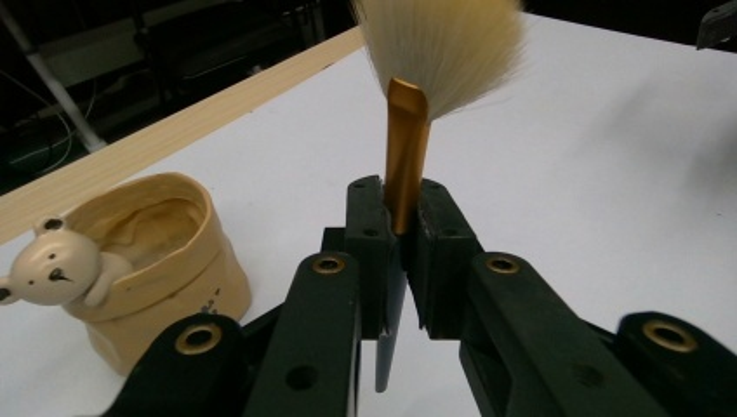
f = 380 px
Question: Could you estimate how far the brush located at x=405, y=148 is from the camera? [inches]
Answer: 3.4

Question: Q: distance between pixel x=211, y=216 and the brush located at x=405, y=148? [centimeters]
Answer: 12.3

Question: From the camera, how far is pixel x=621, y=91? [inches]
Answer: 15.1

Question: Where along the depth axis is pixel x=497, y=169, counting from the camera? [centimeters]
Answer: 30.3

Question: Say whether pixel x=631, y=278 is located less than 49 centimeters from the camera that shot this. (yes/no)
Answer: yes

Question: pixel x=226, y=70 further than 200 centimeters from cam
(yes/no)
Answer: no

